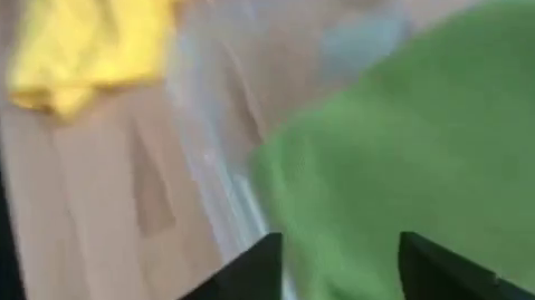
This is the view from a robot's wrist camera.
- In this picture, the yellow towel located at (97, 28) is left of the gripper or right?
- left
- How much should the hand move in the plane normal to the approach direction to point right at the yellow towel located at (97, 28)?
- left 8.6 inches, up 3.0 inches
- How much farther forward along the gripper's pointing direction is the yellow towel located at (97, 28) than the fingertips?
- 11.2 inches
